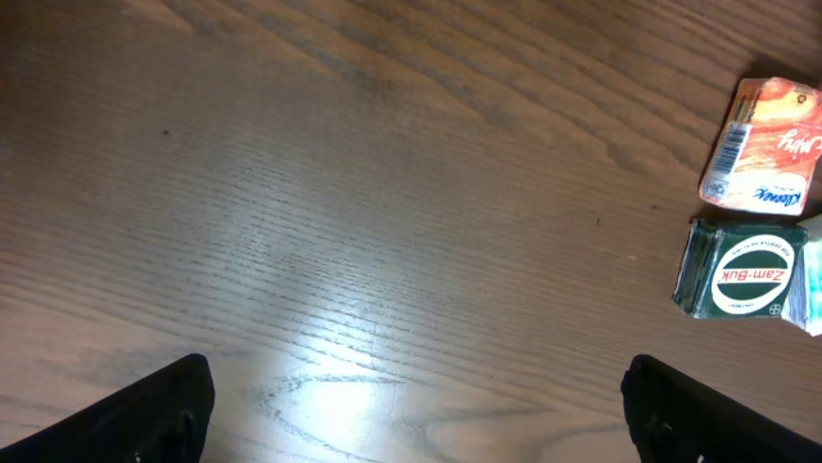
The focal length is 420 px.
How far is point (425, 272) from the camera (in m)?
0.270
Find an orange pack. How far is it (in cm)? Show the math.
Position in the image: (758, 178)
Edges: (747, 209), (790, 81)
Size in the image = sqrt((790 - 747)^2 + (209 - 81)^2) = 135 px
Real size ≈ 7.2 cm
Depth = focal length * real size / size in the image = 420 * 7.2 / 135 = 22.4 cm
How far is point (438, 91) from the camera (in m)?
0.236
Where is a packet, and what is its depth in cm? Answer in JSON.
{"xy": [740, 256], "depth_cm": 25.9}
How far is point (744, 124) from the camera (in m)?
0.239
